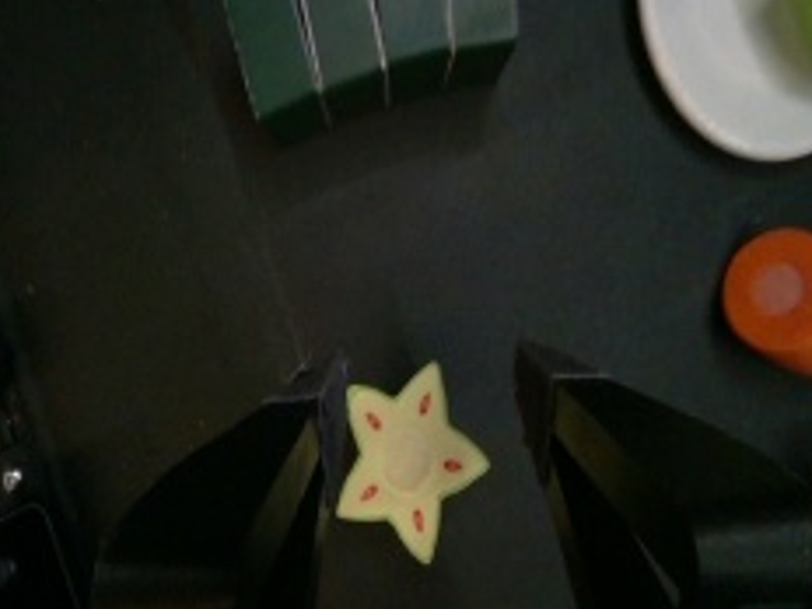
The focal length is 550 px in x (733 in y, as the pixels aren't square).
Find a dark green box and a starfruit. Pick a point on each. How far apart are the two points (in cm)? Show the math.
Dark green box: at (376, 1), depth ~ 17.5 cm
Starfruit: at (407, 456), depth ~ 17.8 cm
Offset in the image plane ~ 11.0 cm
Depth offset = 17.8 - 17.5 = 0.3 cm
Straight-line distance = sqrt(offset in the image plane**2 + depth offset**2) = sqrt(11.0**2 + 0.3**2) = 11.0 cm
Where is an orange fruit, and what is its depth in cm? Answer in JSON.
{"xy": [789, 299], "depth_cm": 19.8}
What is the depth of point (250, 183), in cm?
21.5
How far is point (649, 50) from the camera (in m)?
0.209
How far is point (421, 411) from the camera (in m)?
0.178
